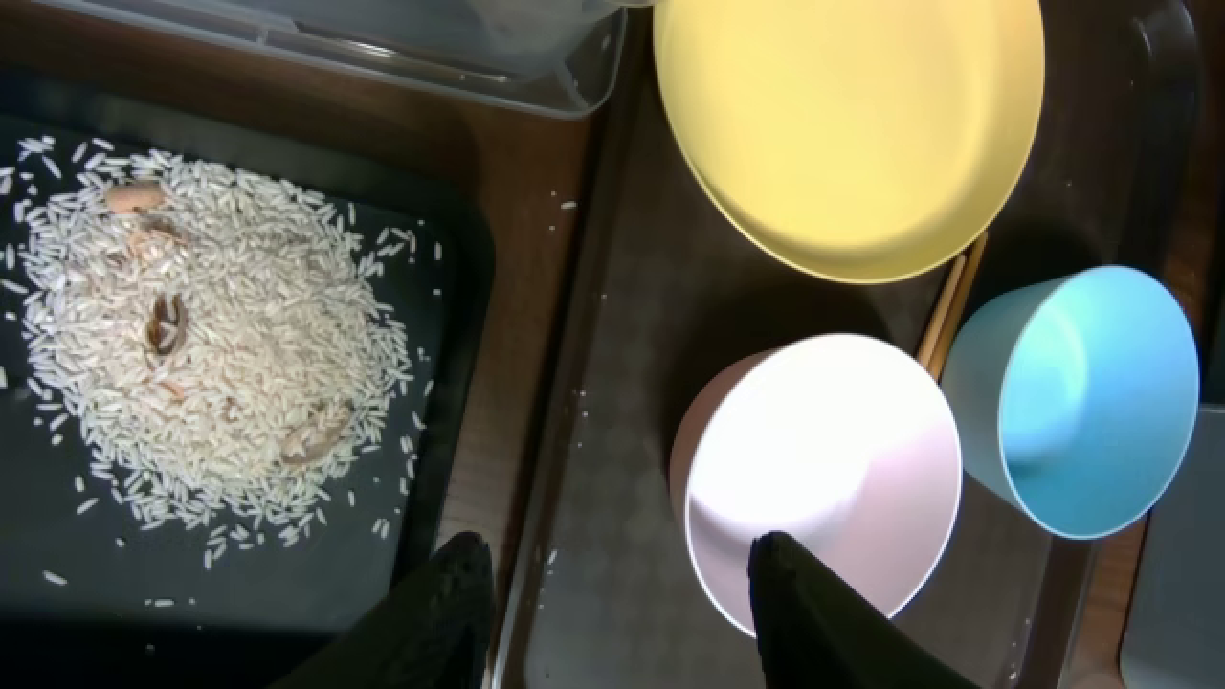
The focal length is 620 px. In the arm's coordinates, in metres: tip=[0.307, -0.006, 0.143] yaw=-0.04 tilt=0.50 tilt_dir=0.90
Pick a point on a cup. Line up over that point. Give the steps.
Cup: at (1069, 383)
Spot straight below the gripper: (494, 409)
Offset right in the image ≈ 0.291 m
Offset up in the image ≈ 0.003 m
Image right, in the arm's axes = (cos(yaw), sin(yaw)) = (cos(-0.04), sin(-0.04)) = (0.999, -0.040)
Image up, in the arm's axes = (-sin(yaw), cos(yaw)) = (0.040, 0.999)
Move = offset right · image right + offset up · image up = 0.291 · (0.999, -0.040) + 0.003 · (0.040, 0.999) = (0.291, -0.009) m
Goal = tip + move = (0.307, -0.006) + (0.291, -0.009) = (0.598, -0.015) m
Length of the move = √(0.291² + (-0.009)²) = 0.291 m
Lined up before moving (within 0.02 m)? 0.291 ≥ 0.02, so no
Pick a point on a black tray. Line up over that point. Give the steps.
Black tray: at (282, 596)
Spot straight below the gripper: (494, 409)
Offset right in the image ≈ -0.075 m
Offset up in the image ≈ -0.065 m
Image right, in the arm's axes = (cos(yaw), sin(yaw)) = (cos(-0.04), sin(-0.04)) = (0.999, -0.040)
Image up, in the arm's axes = (-sin(yaw), cos(yaw)) = (0.040, 0.999)
Move = offset right · image right + offset up · image up = -0.075 · (0.999, -0.040) + (-0.065) · (0.040, 0.999) = (-0.078, -0.062) m
Goal = tip + move = (0.307, -0.006) + (-0.078, -0.062) = (0.229, -0.068) m
Length of the move = √((-0.078)² + (-0.062)²) = 0.100 m
Lined up before moving (within 0.02 m)? 0.100 ≥ 0.02, so no
